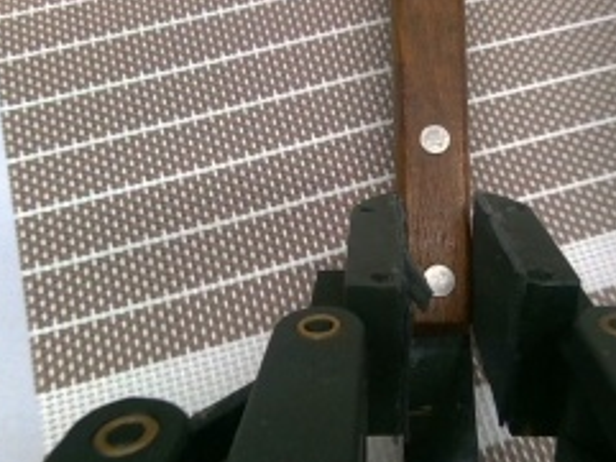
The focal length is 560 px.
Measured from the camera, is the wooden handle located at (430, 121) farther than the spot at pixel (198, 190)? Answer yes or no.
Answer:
No.
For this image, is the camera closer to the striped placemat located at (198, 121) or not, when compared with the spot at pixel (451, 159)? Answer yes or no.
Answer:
No.
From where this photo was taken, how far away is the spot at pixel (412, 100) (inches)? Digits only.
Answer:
4.0
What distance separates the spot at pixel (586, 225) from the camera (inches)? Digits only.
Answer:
4.5
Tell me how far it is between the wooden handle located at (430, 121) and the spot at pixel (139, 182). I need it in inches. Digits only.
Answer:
2.6
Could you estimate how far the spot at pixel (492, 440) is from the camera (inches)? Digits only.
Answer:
3.5
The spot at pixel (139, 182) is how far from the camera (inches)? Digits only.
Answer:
5.0
